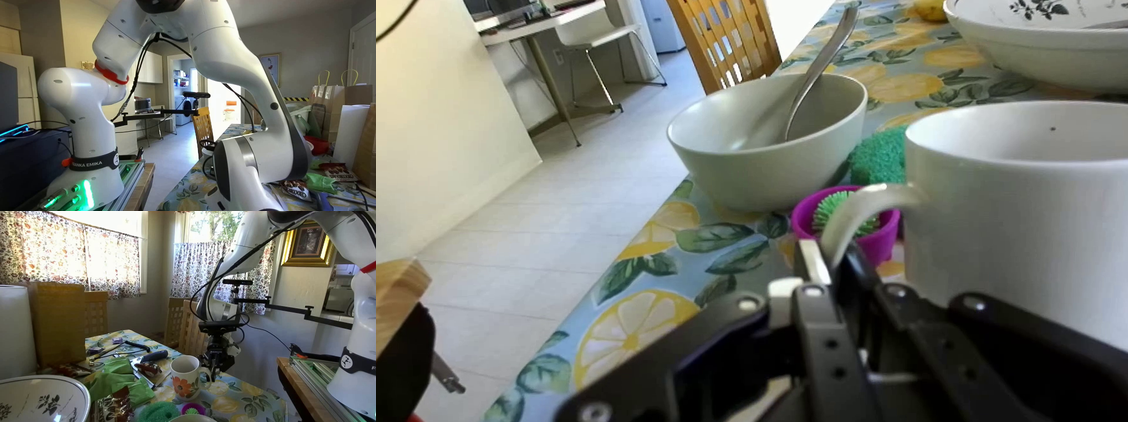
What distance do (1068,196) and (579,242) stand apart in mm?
1933

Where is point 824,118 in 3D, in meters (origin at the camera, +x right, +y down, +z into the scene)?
(0.059, -0.074, 0.380)

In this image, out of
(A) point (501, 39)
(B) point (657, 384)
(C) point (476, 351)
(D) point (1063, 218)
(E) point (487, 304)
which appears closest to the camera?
(B) point (657, 384)

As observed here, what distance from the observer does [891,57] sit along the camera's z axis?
0.594m

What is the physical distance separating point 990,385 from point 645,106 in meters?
3.426

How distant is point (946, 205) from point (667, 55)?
15.534 ft

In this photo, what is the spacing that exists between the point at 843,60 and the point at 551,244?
1.625 meters

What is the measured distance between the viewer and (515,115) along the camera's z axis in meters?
2.663

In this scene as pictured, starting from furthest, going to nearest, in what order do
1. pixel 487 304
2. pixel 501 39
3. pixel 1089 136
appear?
pixel 501 39 > pixel 487 304 > pixel 1089 136

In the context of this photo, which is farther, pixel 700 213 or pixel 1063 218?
pixel 700 213

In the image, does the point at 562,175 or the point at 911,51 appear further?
the point at 562,175

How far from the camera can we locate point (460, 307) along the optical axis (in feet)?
5.473

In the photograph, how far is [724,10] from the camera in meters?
1.094

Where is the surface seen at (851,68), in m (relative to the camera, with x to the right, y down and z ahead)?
(0.124, -0.181, 0.594)

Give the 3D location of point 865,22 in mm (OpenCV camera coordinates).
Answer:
(187, -311, 775)

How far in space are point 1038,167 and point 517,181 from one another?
2840mm

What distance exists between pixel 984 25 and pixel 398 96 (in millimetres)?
2473

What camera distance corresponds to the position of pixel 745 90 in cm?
39.9

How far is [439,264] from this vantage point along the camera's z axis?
1.964 m

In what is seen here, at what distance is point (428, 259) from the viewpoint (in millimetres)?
2016

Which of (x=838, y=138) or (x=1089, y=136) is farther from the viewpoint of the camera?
(x=838, y=138)

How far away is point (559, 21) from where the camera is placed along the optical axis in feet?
8.419

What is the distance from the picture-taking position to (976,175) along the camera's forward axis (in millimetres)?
123
